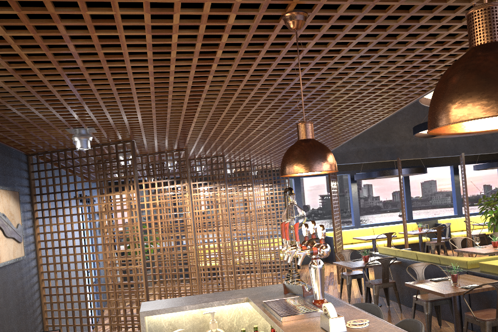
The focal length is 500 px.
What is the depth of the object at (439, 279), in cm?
627.3
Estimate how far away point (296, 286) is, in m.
2.712
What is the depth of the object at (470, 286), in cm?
564.6
